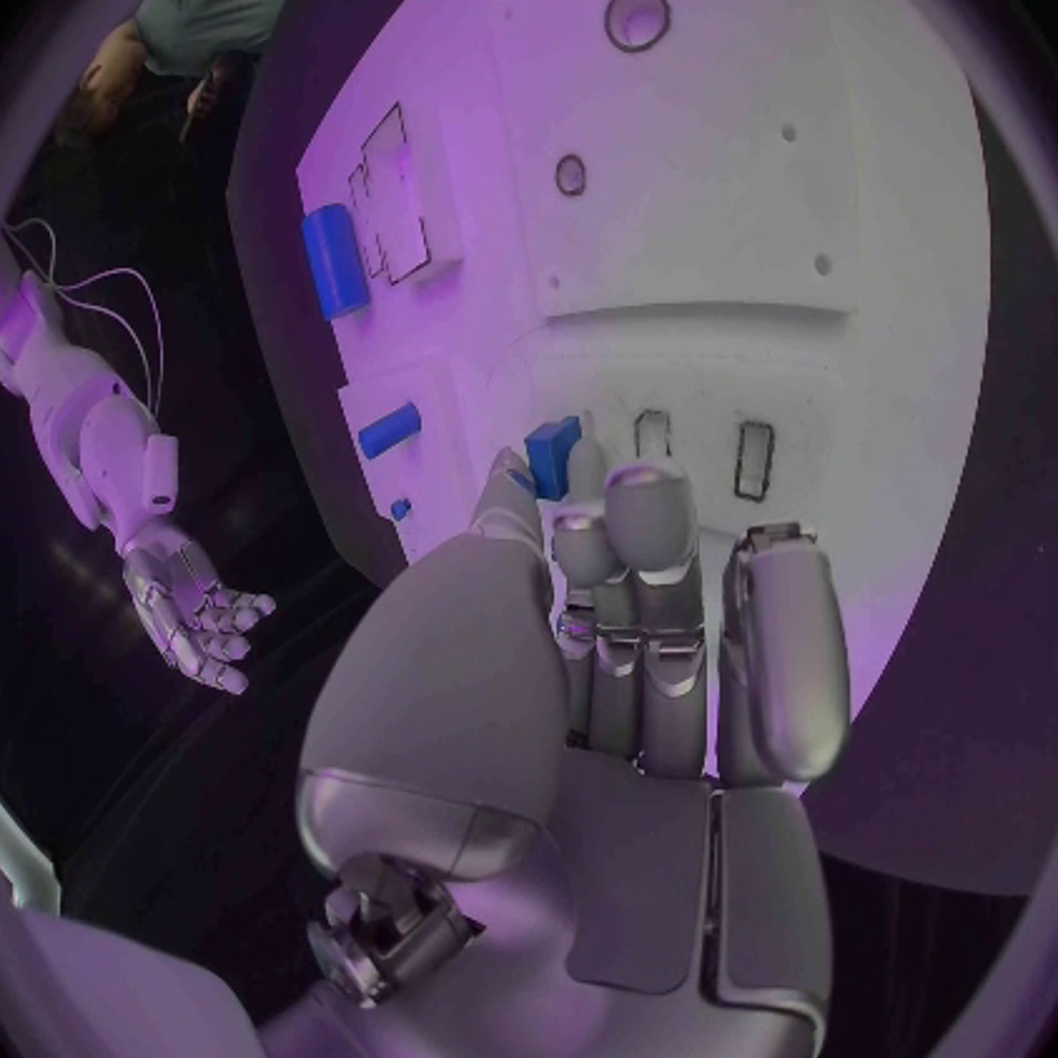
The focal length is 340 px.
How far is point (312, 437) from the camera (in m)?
0.379
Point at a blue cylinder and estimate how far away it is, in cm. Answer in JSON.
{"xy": [397, 427], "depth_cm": 18.2}
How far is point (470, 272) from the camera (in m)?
0.140
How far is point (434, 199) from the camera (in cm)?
11.9
